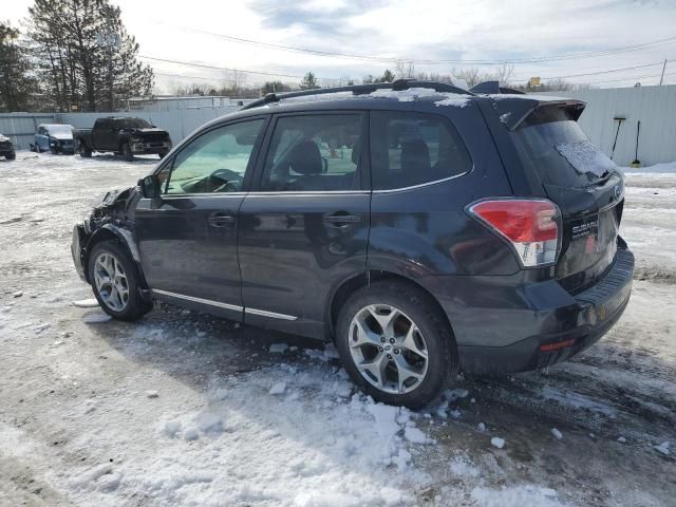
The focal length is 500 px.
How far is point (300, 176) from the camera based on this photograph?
10.9ft

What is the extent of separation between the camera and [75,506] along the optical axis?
2363 mm

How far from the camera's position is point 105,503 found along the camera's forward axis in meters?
2.38

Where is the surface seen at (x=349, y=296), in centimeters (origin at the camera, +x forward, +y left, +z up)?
(319, -7, -27)

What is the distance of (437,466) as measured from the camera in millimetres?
2555

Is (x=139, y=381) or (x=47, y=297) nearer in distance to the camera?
(x=139, y=381)

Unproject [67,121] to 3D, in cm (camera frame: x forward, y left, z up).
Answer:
(3619, 1964, 953)

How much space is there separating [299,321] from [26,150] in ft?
115

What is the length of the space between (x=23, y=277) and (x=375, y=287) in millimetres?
4990

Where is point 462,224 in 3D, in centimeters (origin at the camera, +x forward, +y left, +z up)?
(263, -65, 15)

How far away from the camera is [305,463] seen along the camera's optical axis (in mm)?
2586

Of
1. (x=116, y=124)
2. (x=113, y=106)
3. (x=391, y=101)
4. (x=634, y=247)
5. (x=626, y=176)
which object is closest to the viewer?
(x=391, y=101)

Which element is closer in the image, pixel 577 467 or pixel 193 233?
pixel 577 467

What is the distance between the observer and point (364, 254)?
2945mm

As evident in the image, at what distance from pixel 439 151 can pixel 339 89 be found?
1.09 m

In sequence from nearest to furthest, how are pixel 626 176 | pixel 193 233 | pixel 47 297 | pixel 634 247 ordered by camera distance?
pixel 193 233 < pixel 47 297 < pixel 634 247 < pixel 626 176

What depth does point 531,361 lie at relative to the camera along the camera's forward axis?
103 inches

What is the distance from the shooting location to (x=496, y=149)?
264 centimetres

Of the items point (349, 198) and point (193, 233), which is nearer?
point (349, 198)

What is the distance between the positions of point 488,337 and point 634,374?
1.43 m

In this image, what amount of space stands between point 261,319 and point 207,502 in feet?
4.68

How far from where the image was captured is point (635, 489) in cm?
236

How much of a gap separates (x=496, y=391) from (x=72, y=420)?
8.75 ft
